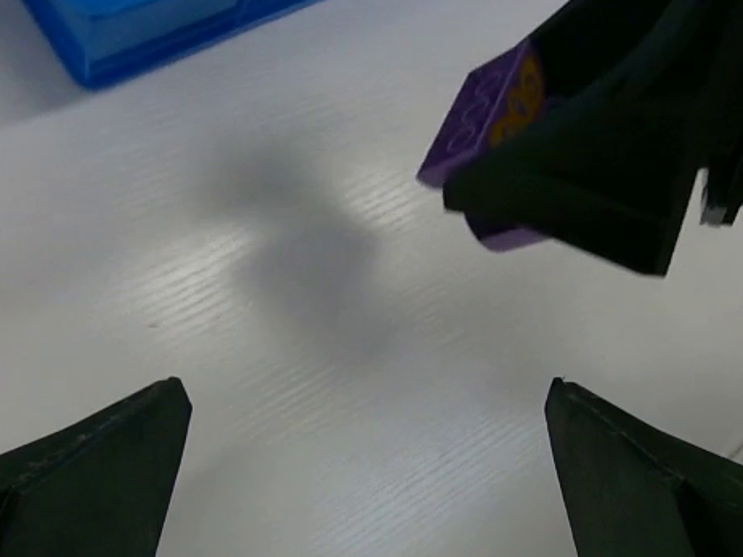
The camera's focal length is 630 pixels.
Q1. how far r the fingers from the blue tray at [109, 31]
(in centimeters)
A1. 21.2 cm

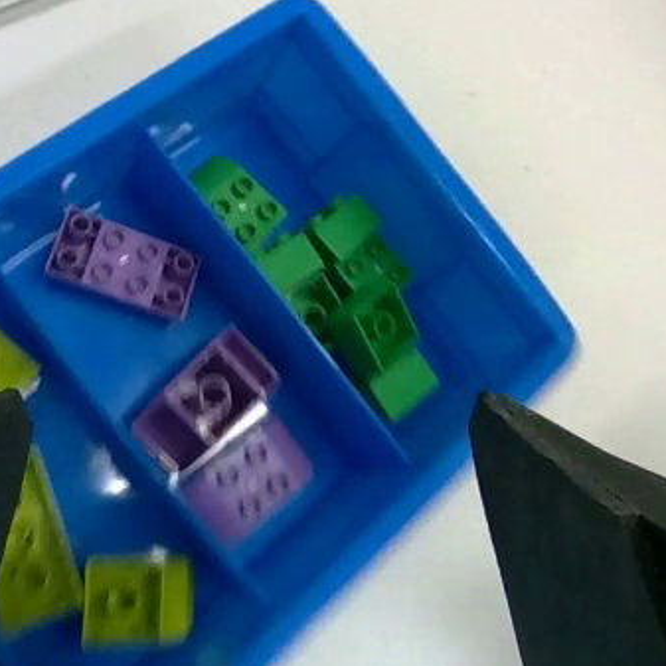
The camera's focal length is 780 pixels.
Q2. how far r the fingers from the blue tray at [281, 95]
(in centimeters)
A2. 26.3 cm

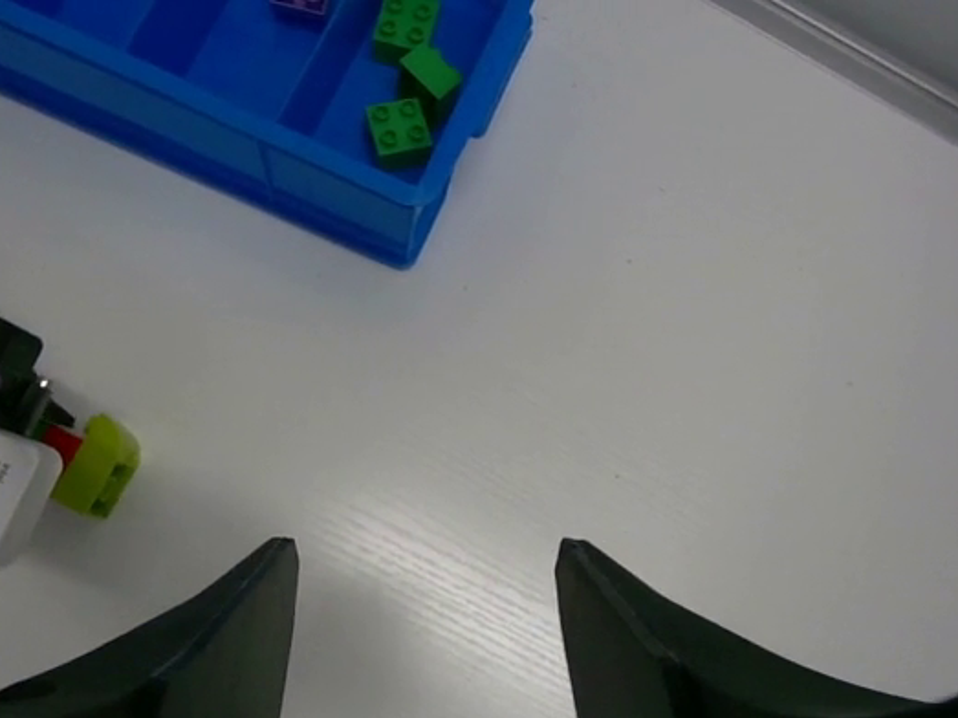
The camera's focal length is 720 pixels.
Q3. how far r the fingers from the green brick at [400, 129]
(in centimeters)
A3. 32.3 cm

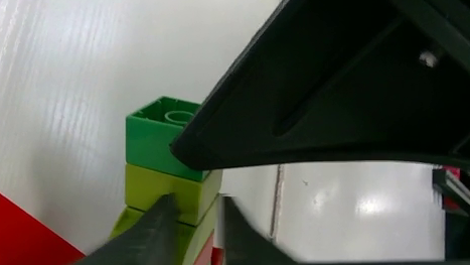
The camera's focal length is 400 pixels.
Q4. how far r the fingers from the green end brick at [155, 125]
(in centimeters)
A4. 3.4 cm

